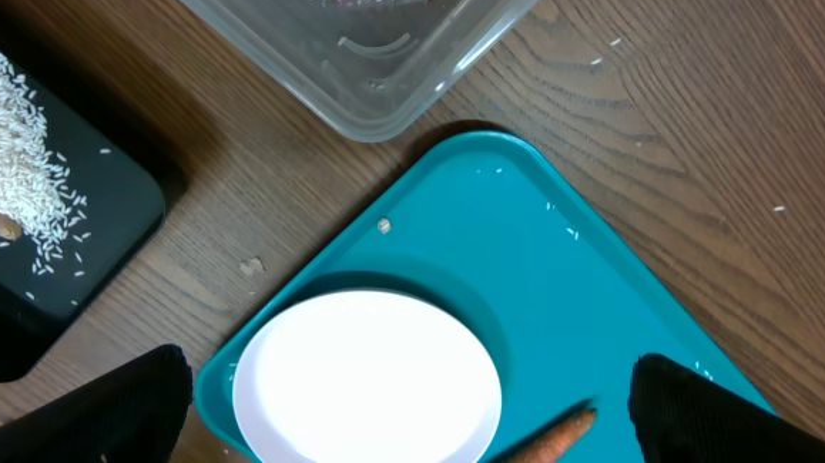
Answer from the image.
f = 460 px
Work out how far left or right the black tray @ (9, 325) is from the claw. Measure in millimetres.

It's 272 mm left.

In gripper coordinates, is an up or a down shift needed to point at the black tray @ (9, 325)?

You'd move down.

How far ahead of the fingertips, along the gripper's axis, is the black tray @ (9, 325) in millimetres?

172 mm more.

